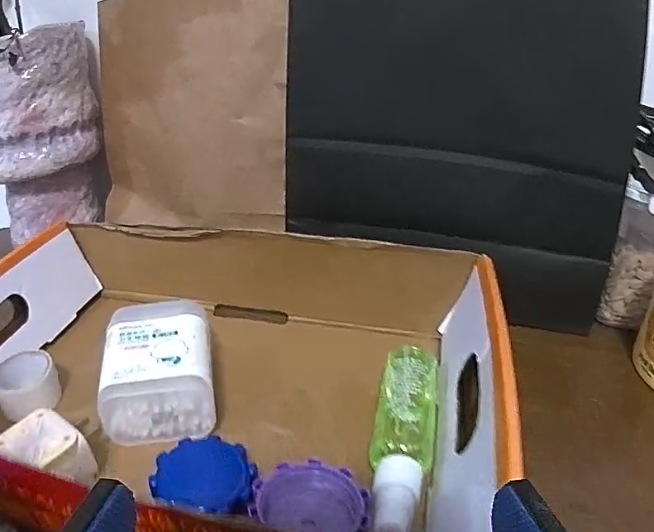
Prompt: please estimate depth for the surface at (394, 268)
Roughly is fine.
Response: 336 mm or so.

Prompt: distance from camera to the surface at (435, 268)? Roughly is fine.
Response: Roughly 330 mm.

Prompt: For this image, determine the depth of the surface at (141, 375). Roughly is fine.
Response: Approximately 243 mm.

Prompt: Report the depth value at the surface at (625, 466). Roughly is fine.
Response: The depth is 241 mm.

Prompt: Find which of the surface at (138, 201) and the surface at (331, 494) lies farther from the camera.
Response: Farther: the surface at (138, 201)

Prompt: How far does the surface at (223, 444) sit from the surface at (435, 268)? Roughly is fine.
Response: Roughly 177 mm.

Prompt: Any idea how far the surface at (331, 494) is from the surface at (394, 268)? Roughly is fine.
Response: The distance is about 166 mm.

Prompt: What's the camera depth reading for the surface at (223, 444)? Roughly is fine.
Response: Close to 234 mm.

